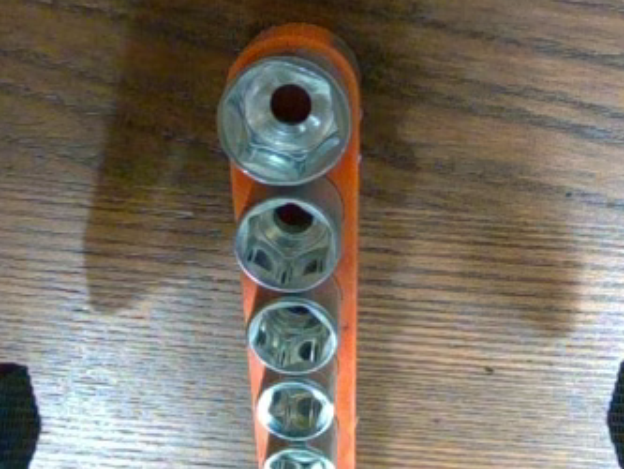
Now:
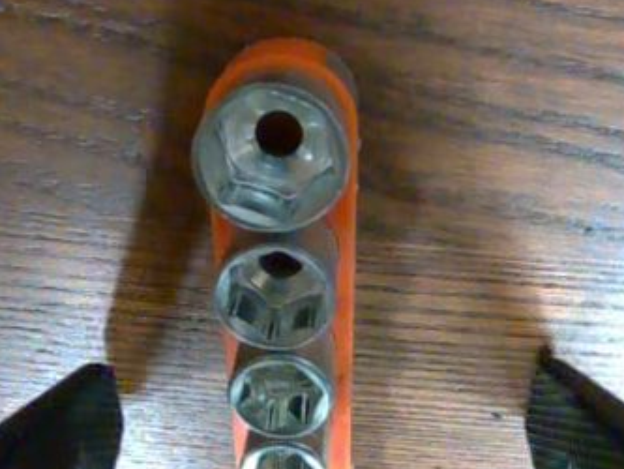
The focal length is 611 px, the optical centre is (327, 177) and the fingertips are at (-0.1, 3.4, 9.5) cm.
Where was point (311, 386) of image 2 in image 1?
[319, 329]
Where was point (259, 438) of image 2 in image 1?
[273, 374]
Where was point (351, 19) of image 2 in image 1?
[353, 7]
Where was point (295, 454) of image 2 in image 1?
[306, 392]
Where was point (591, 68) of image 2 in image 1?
[566, 48]
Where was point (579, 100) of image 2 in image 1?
[556, 77]
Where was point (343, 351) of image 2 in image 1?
[349, 300]
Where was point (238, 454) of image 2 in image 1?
[255, 390]
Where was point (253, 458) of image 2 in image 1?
[268, 393]
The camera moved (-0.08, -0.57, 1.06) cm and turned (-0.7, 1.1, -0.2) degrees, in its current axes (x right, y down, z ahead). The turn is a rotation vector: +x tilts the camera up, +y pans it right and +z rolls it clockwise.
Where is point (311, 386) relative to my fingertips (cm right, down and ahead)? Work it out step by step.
Same point in image 1: (319, 329)
Lens distortion: small
Without the rotation = (319, 329) rotated by (0.7, -1.1, 0.2) degrees = (307, 321)
Disparity in y = 321 - 386 = -65 px
Pixels from centre = 321 - 177 = 144 px
Depth = (focal length * move down - pixels from centre * move ahead) / disparity = (611 * (-0.57) - 144 * 1.06) / (-65) = (-348.27 - 152.64) / (-65) = -500.91 / (-65) = 7.7 cm
Right of the camera = (x - centre x) * depth / focal length = (311 - 327) * 7.7 / 611 = -0.2 cm
Down from the camera = (y - centre y) * depth / focal length = (386 - 177) * 7.7 / 611 = 2.6 cm
Offset = (right, down, depth) - fingertips = (-0.2, 2.6, 7.7) - (-0.1, 3.4, 9.5) = (-0.1, -0.8, -1.8) cm
Between the fingers? maybe
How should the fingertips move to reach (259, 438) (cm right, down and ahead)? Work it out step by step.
Same point in image 1: (273, 374)
Lens distortion: small
Without the rotation = (273, 374) rotated by (0.7, -1.1, 0.2) degrees = (261, 366)
Disparity in y = 366 - 438 = -72 px
Pixels from centre = 366 - 177 = 189 px
Depth = (focal length * move down - pixels from centre * move ahead) / disparity = (611 * (-0.57) - 189 * 1.06) / (-72) = (-348.27 - 200.34) / (-72) = -548.61 / (-72) = 7.6 cm
Right of the camera = (x - centre x) * depth / focal length = (259 - 327) * 7.6 / 611 = -0.8 cm
Down from the camera = (y - centre y) * depth / focal length = (438 - 177) * 7.6 / 611 = 3.2 cm
Offset = (right, down, depth) - fingertips = (-0.8, 3.2, 7.6) - (-0.1, 3.4, 9.5) = (-0.7, -0.2, -1.9) cm
Between the fingers? yes
